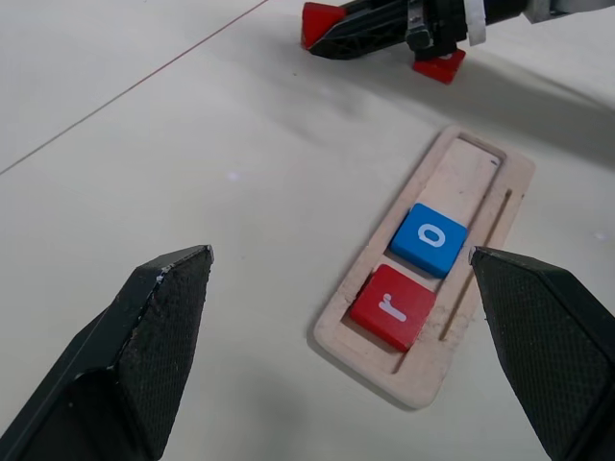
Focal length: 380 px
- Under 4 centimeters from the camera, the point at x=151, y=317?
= nope
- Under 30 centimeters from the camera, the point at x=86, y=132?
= yep
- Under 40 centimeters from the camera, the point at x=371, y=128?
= yep
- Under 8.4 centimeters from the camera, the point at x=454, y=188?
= nope
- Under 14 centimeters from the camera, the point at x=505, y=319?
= yep
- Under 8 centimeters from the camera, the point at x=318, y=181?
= nope
